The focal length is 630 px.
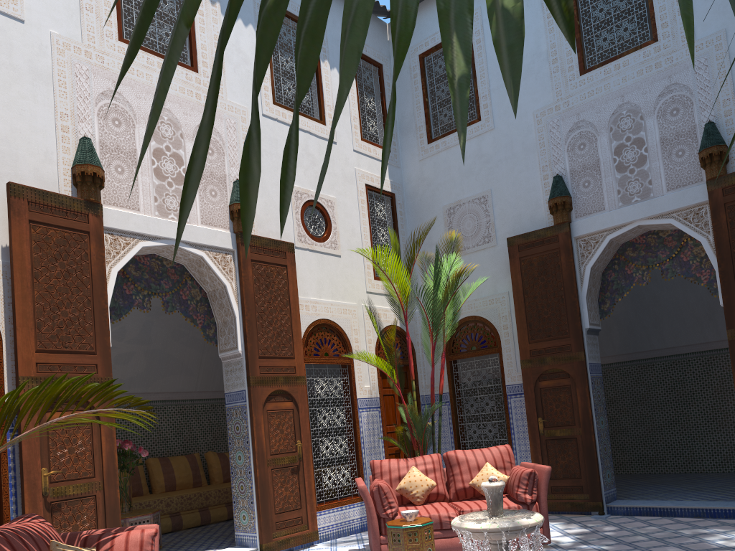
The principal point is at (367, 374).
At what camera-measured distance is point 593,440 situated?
5.28 metres

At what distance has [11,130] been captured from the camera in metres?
3.78

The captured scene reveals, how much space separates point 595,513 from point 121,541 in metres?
3.90

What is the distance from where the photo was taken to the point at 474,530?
103 inches

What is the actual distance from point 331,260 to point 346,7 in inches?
183

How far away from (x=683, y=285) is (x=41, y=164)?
20.8ft

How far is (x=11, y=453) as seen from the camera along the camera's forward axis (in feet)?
11.7

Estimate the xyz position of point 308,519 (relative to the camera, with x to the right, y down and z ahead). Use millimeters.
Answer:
(-477, 1168, 5064)

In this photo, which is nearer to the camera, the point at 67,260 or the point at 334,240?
the point at 67,260

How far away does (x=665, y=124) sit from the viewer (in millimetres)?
4961

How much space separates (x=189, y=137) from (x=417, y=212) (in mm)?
2636

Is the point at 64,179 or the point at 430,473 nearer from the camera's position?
the point at 64,179

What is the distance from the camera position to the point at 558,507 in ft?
17.9

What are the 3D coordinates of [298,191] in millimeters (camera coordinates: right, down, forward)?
(-602, -1608, 5524)

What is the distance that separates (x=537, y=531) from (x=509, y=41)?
198cm

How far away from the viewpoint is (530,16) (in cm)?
574

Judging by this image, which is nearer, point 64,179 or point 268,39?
point 268,39

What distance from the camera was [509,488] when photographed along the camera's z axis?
14.8 feet

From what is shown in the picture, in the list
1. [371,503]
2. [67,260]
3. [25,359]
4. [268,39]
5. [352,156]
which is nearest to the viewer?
[268,39]

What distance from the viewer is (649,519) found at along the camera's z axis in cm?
496

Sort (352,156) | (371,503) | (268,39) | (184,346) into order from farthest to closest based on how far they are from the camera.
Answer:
(184,346), (352,156), (371,503), (268,39)

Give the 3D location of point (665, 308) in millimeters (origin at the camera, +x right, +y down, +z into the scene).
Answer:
(3378, -755, 7121)

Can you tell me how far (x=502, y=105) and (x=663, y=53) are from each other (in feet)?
4.70
